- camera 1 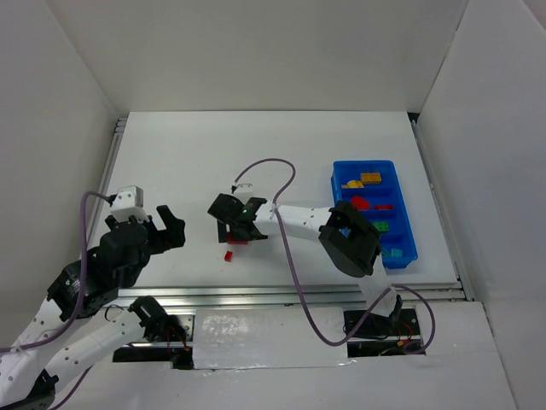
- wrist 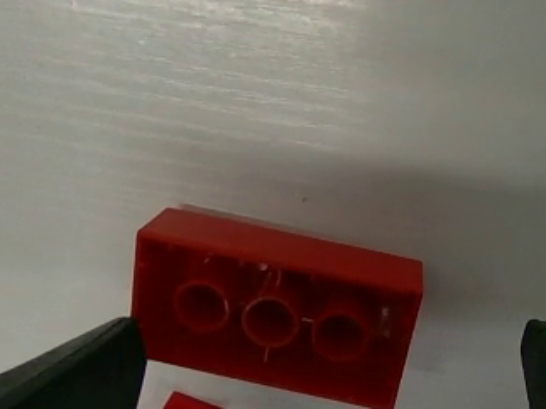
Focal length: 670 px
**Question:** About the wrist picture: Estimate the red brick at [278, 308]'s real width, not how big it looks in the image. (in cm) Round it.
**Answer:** 4

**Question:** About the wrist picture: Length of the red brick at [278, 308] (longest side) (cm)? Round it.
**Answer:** 6

